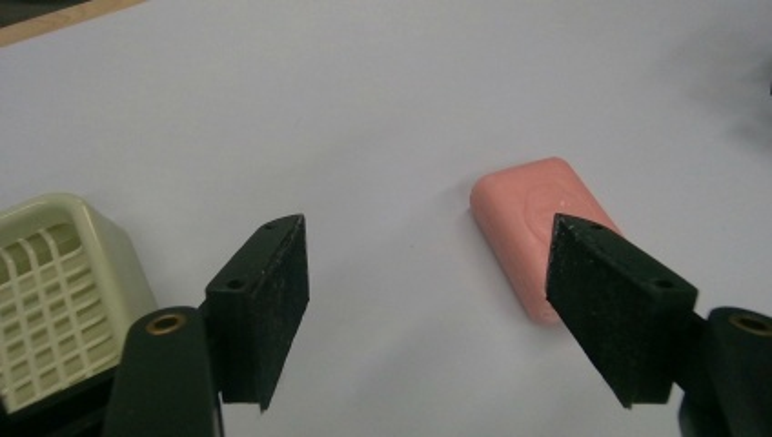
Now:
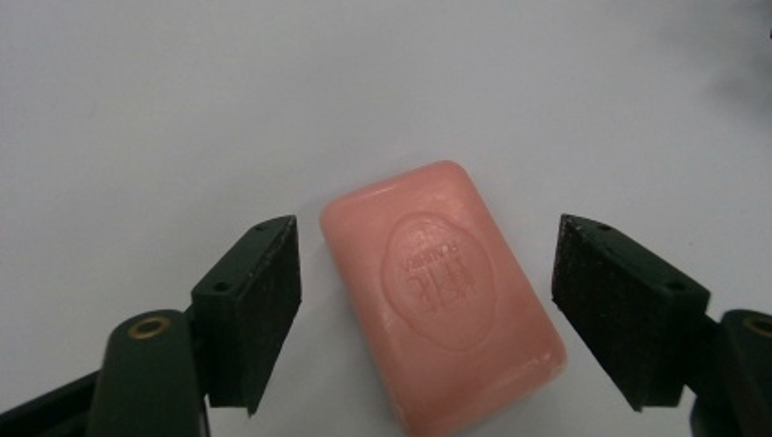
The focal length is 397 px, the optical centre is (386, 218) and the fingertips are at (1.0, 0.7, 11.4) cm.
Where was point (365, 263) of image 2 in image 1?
[513, 209]
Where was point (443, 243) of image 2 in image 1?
[561, 201]
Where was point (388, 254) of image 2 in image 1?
[527, 204]
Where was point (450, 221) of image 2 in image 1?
[564, 189]
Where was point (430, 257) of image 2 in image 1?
[554, 208]
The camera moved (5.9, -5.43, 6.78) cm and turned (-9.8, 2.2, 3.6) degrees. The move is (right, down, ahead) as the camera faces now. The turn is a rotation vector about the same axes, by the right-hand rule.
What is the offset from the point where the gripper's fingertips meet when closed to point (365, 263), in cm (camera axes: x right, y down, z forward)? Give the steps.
In image 1: (513, 209)
Lens distortion: small
Corrected for the turn = (513, 209) rotated by (9.8, -2.2, -3.6) degrees = (496, 133)
Disparity in x = 496 - 365 = 131 px
Pixels from centre = 496 - 386 = 110 px
Depth = (focal length * move right - pixels from centre * move ahead) / disparity = (397 * 5.9 - 110 * 6.78) / 131 = (2342.3 - 745.8) / 131 = 1596.5 / 131 = 12.2 cm
Right of the camera = (x - centre x) * depth / focal length = (365 - 386) * 12.2 / 397 = -0.6 cm
Down from the camera = (y - centre y) * depth / focal length = (263 - 218) * 12.2 / 397 = 1.4 cm
From the fingertips = (right, down, depth) - fingertips = (-0.6, 1.4, 12.2) - (1.0, 0.7, 11.4) = (-1.6, 0.7, 0.8) cm
Between the fingers? maybe
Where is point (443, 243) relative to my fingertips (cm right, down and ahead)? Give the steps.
In image 1: (561, 201)
Lens distortion: small
Corrected for the turn = (561, 201) rotated by (9.8, -2.2, -3.6) degrees = (544, 122)
Disparity in y = 122 - 243 = -121 px
Pixels from centre = 122 - 218 = -96 px
Depth = (focal length * move down - pixels from centre * move ahead) / disparity = (397 * (-5.43) - (-96) * 6.78) / (-121) = (-2155.71 - (-650.88)) / (-121) = -1504.83 / (-121) = 12.4 cm
Right of the camera = (x - centre x) * depth / focal length = (443 - 386) * 12.4 / 397 = 1.8 cm
Down from the camera = (y - centre y) * depth / focal length = (243 - 218) * 12.4 / 397 = 0.8 cm
From the fingertips = (right, down, depth) - fingertips = (1.8, 0.8, 12.4) - (1.0, 0.7, 11.4) = (0.8, 0.1, 1.0) cm
Between the fingers? maybe
